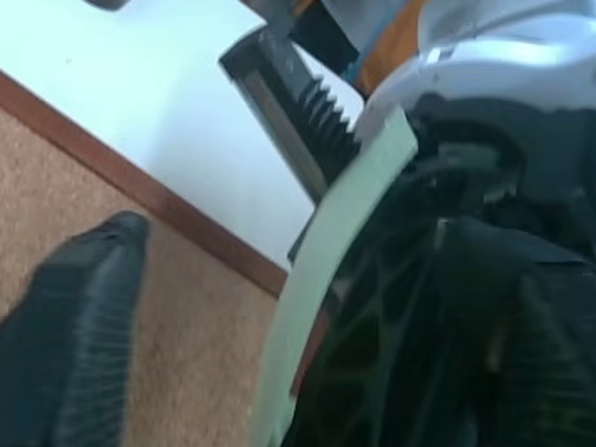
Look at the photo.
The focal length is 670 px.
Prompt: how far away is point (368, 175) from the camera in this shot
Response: Maybe 4.6 in.

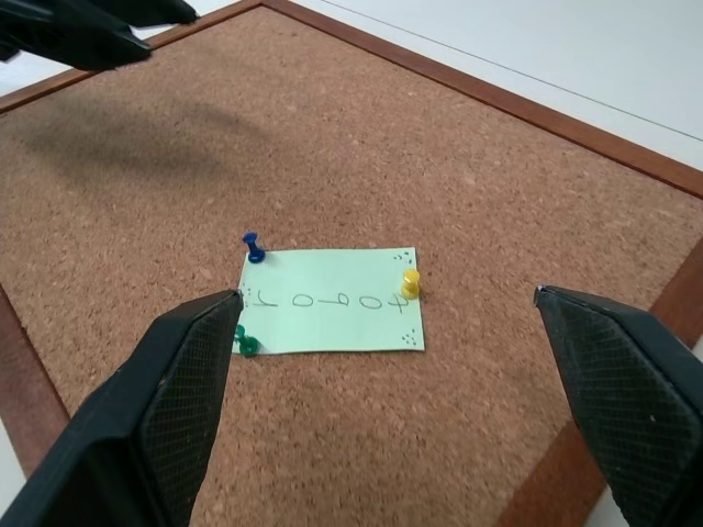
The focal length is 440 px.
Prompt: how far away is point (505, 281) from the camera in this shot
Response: Maybe 7.1 in.

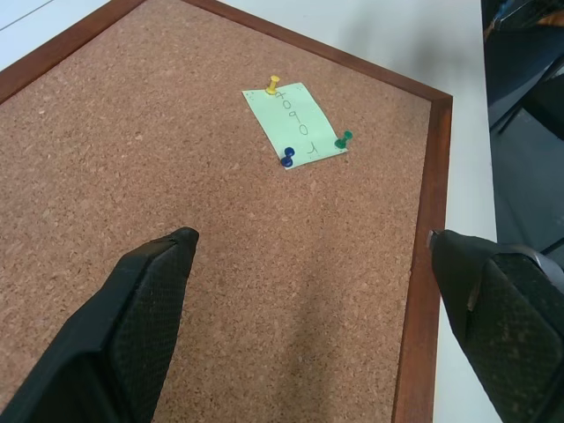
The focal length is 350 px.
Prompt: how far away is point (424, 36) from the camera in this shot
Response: Maybe 15.4 in.

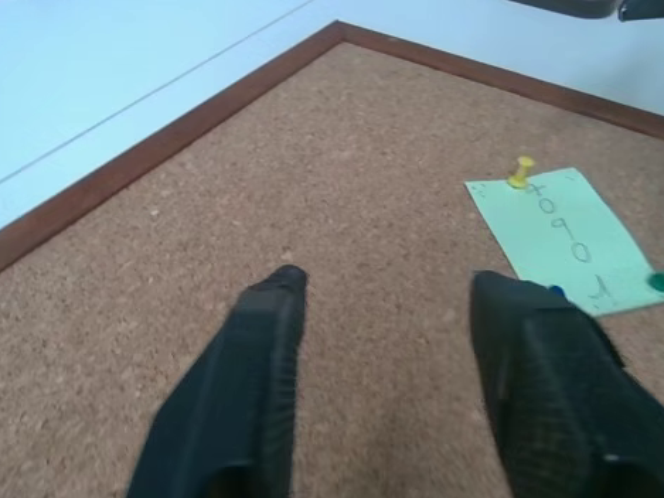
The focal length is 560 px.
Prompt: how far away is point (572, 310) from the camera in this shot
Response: Maybe 3.2 in.

